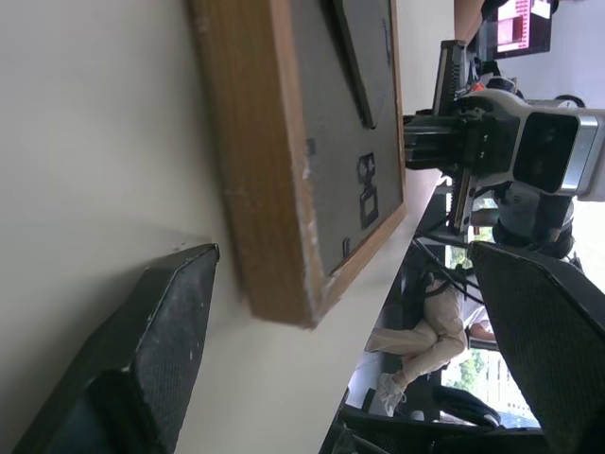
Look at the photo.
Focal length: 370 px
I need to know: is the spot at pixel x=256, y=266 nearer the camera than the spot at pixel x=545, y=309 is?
no
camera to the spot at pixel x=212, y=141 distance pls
about 4.0 inches
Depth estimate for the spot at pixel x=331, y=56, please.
about 4.6 inches
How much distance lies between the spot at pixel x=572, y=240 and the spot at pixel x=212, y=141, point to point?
about 14.9 inches
